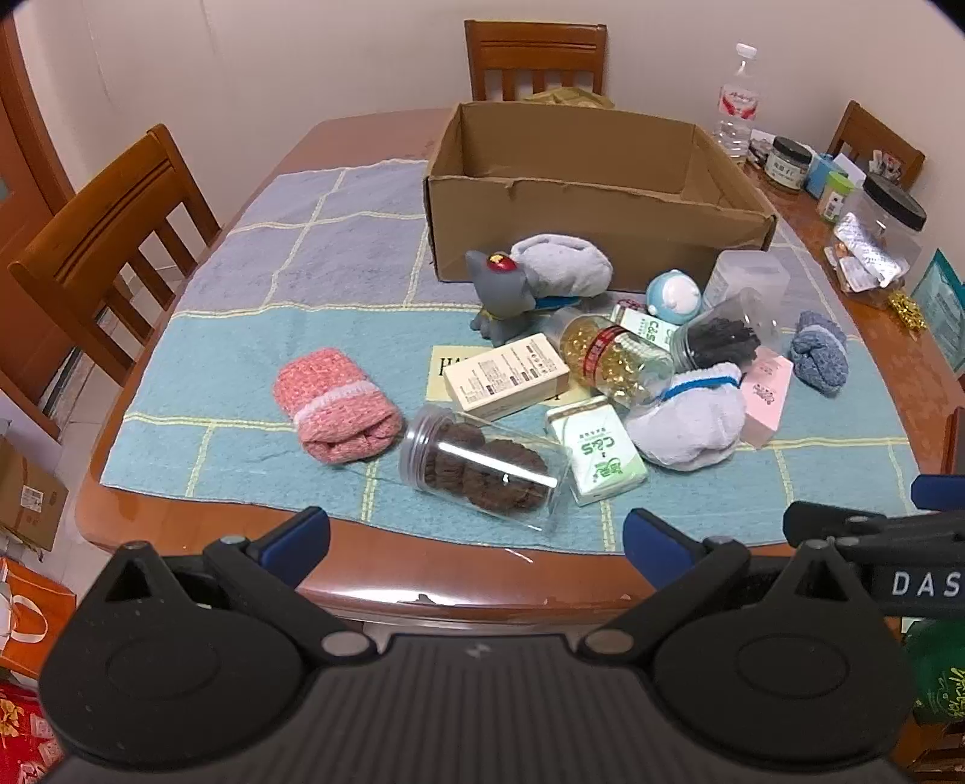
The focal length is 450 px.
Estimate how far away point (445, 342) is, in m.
0.356
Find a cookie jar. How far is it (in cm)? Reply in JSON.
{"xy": [482, 466], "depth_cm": 24.7}
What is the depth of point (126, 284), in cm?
158.3
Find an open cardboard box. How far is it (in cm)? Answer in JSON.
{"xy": [591, 210], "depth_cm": 31.4}
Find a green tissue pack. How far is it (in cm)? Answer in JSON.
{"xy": [596, 449], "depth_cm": 27.4}
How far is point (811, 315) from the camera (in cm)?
33.0
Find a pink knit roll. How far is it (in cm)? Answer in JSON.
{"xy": [338, 410], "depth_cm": 27.4}
